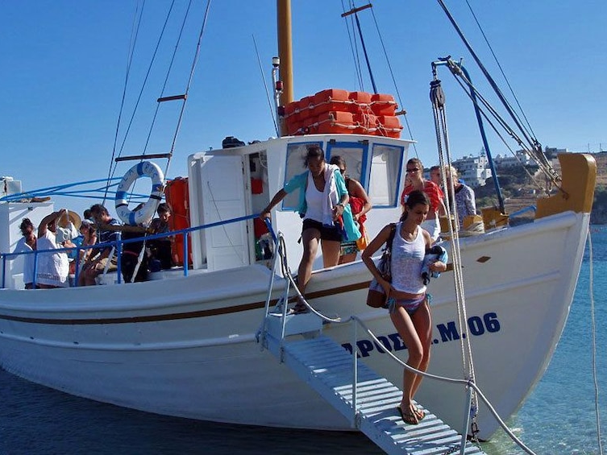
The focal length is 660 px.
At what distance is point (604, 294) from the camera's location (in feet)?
77.5

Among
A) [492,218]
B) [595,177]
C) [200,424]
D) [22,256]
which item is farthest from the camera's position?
[22,256]

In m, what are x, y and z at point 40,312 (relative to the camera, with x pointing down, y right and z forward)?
(1.10, -3.41, 8.62)

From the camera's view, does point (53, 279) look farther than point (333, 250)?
Yes

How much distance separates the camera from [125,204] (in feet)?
29.8

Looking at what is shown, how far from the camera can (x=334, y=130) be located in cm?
790

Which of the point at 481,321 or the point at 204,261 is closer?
the point at 481,321

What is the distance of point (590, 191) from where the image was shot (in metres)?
5.47

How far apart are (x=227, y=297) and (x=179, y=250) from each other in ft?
8.78

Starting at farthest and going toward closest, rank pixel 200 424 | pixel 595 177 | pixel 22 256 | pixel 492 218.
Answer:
pixel 22 256 > pixel 200 424 > pixel 492 218 > pixel 595 177

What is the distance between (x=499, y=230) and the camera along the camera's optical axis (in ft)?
18.9

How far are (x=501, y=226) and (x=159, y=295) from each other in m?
3.56

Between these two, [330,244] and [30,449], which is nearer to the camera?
[330,244]

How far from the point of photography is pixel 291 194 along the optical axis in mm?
7918

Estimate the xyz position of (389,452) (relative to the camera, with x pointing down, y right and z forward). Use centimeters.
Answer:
(159, 61, 467)

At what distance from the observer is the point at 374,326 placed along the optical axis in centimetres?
623

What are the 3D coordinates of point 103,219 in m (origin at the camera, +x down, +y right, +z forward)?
(-0.11, -2.70, 8.95)

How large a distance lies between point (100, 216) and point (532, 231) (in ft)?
18.7

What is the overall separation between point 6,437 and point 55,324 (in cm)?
157

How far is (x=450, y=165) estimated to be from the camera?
5423 mm

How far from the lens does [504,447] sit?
727 centimetres

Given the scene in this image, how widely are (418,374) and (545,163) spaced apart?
219 cm

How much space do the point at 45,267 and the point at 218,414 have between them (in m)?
3.50
